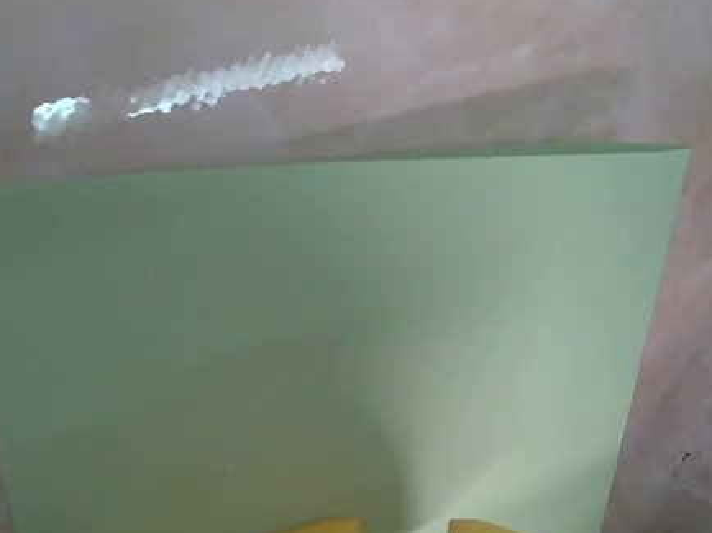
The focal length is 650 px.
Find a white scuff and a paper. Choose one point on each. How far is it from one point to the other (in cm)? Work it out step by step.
White scuff: pixel (197, 89), depth ≈ 6.2 cm
Paper: pixel (227, 356), depth ≈ 7.1 cm
Difference in the image plane ≈ 2.6 cm
Depth difference = 7.1 - 6.2 = 0.9 cm
Straight-line distance = √(difference in the image plane² + depth difference²) = √(2.6² + 0.9²) = 2.8 cm
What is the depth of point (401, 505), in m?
0.10
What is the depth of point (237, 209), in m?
0.07
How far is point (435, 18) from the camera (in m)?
0.08
